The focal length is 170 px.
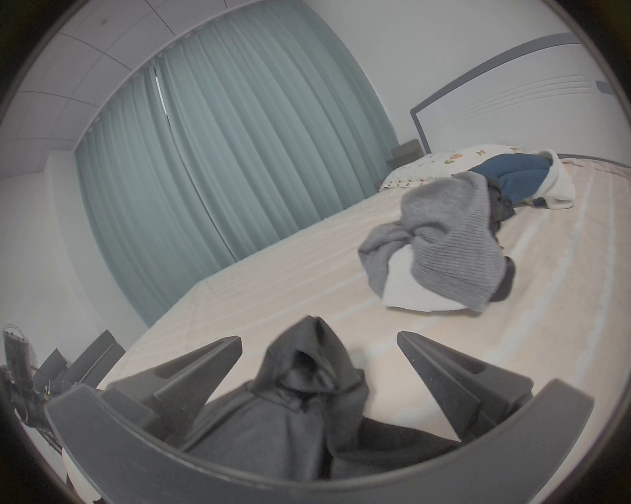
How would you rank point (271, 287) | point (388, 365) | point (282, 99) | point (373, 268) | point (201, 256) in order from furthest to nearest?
1. point (201, 256)
2. point (282, 99)
3. point (271, 287)
4. point (373, 268)
5. point (388, 365)

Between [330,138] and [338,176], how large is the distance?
1.015 feet

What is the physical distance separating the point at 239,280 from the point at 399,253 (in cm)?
61.2

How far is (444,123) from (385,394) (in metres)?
1.243

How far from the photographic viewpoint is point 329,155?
1.213m

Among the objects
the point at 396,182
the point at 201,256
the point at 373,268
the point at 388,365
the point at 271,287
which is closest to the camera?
the point at 388,365

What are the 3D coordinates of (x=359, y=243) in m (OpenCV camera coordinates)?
(0.115, -0.024, 0.435)

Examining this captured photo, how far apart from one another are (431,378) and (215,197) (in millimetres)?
1512

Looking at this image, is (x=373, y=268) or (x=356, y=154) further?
(x=356, y=154)

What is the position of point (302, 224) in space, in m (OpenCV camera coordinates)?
(-0.104, -0.225, 1.343)

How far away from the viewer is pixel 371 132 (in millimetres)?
1220

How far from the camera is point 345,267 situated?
352 millimetres

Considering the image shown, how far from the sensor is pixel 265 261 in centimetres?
72.9

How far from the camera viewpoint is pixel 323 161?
122.2cm

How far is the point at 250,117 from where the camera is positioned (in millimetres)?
1055

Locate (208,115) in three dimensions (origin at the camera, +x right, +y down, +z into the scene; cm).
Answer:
(-86.8, -111.5, 99.6)

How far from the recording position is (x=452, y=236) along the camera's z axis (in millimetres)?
133

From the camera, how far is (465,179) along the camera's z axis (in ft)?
0.554

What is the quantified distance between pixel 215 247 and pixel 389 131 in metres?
1.805

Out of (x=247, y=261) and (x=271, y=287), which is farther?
(x=247, y=261)

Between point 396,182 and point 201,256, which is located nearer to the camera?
point 396,182

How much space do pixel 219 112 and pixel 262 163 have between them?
602mm

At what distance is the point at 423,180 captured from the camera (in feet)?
2.072
